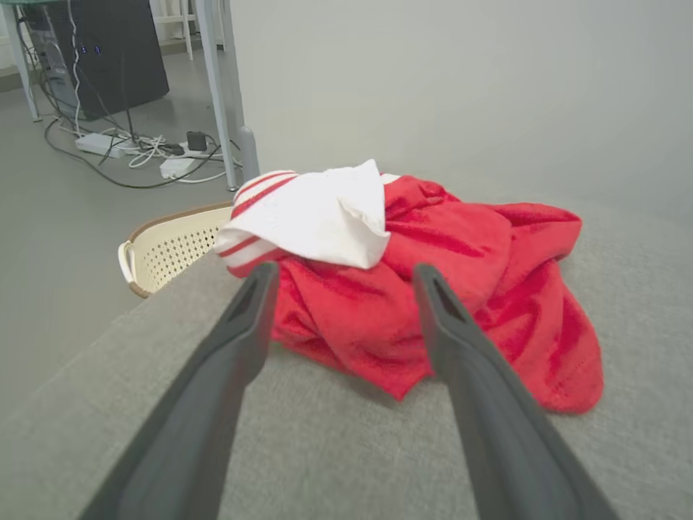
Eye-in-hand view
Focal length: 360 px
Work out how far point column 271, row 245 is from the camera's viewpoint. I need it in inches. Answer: 8 inches
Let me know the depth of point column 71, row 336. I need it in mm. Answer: 704 millimetres
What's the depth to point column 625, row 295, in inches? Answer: 9 inches
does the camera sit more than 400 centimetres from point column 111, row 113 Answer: no
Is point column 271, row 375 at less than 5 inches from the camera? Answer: no
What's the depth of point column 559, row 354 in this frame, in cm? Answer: 18 centimetres
